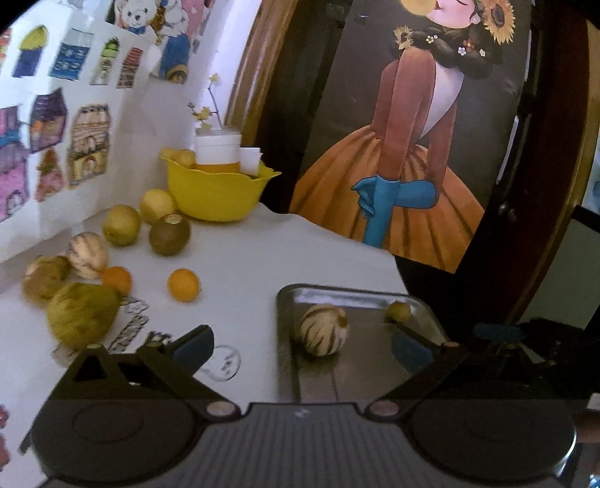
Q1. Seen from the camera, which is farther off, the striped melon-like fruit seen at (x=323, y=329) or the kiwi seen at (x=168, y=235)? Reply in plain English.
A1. The kiwi, it's more distant.

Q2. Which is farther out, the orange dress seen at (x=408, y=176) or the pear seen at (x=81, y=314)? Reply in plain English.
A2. Looks like the orange dress.

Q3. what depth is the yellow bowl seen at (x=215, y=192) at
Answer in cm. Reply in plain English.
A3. Roughly 40.3 cm.

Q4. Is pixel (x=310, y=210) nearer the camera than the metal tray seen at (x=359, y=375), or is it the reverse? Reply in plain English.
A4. The metal tray seen at (x=359, y=375) is closest.

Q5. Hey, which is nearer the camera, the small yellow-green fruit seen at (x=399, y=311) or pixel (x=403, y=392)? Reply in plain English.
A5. Pixel (x=403, y=392) is in front.

